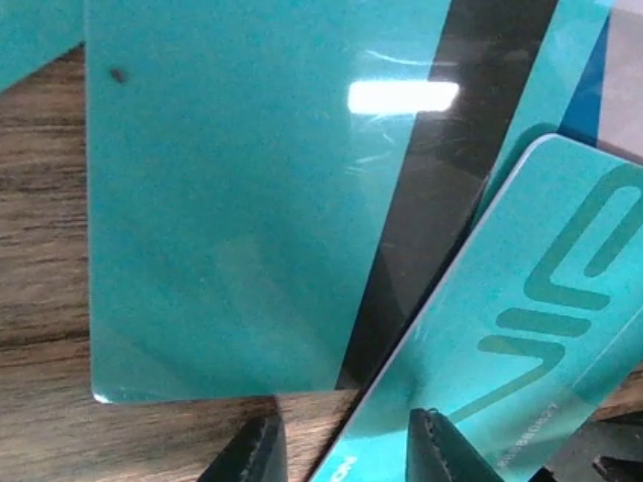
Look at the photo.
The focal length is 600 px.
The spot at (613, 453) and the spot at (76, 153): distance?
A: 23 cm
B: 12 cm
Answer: B
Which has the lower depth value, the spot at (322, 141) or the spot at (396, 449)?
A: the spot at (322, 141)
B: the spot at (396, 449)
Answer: A
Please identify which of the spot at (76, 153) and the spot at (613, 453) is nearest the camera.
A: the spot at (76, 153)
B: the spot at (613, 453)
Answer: A
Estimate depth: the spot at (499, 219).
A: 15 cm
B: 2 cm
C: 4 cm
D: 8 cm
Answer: D
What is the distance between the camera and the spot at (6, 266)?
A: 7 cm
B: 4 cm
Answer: A
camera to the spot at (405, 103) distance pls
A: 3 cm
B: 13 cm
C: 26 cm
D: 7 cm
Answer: D
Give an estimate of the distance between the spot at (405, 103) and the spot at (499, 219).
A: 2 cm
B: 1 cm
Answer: A
